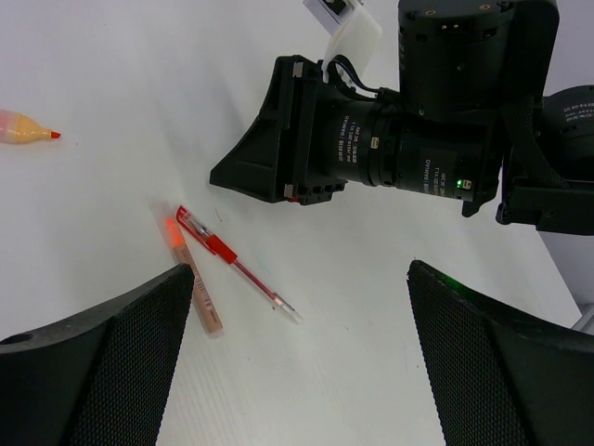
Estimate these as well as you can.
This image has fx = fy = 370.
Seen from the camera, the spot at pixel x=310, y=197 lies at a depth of 10.6 inches.
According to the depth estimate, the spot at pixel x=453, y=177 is 8.4 inches from the camera.
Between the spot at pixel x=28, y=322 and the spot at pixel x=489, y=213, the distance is 23.8 inches.
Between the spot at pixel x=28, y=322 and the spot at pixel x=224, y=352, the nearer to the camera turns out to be the spot at pixel x=28, y=322.
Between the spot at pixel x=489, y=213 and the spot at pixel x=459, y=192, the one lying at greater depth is the spot at pixel x=489, y=213.
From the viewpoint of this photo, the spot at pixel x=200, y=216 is 12.8 inches away.
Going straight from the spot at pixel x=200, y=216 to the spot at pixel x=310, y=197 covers 4.4 inches.
